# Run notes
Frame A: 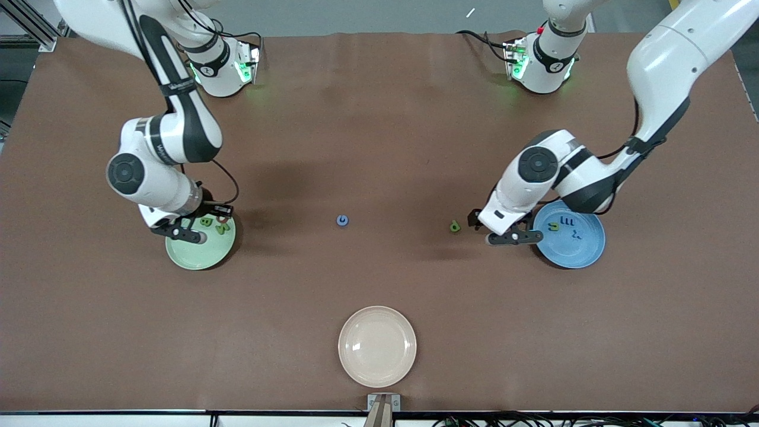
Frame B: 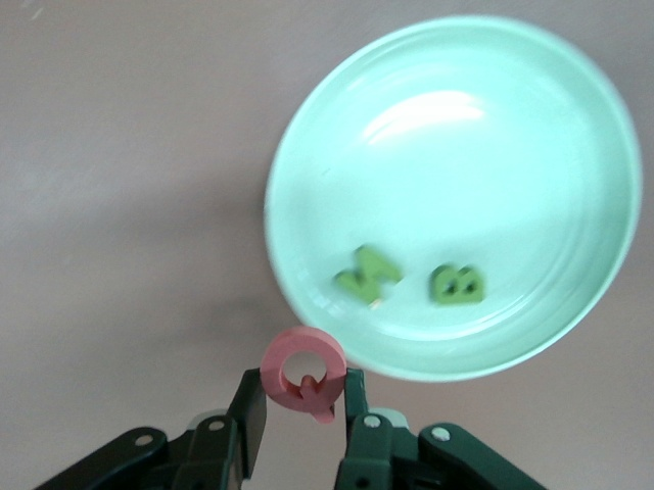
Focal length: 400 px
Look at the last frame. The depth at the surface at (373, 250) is 24.1 centimetres.
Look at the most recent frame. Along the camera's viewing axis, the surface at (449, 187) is 23.1 centimetres out.
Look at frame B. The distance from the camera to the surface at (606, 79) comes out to 21.7 centimetres.
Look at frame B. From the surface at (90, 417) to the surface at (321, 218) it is 22.3 centimetres.
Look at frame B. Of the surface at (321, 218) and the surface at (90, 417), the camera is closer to the surface at (321, 218).
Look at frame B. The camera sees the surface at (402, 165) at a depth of 22.9 centimetres.
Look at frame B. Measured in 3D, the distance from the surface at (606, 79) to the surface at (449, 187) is 10.2 centimetres.
